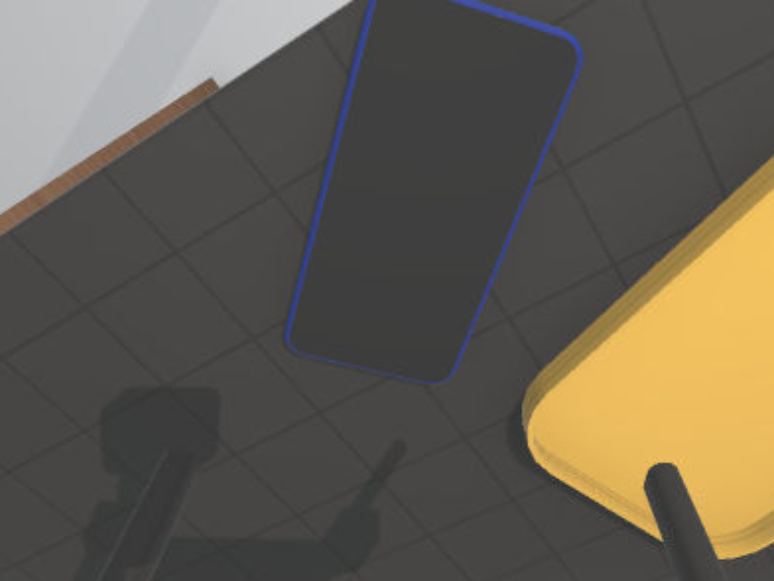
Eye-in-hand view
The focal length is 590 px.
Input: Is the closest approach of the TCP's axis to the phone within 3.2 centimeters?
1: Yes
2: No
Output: 1
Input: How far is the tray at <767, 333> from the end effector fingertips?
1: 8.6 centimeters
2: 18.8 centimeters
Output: 2
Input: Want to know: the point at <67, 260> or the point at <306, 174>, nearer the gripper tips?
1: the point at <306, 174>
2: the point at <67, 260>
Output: 1
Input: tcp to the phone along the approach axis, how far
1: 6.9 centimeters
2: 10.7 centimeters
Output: 2
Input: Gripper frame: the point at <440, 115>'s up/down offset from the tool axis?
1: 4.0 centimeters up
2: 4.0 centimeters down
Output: 1
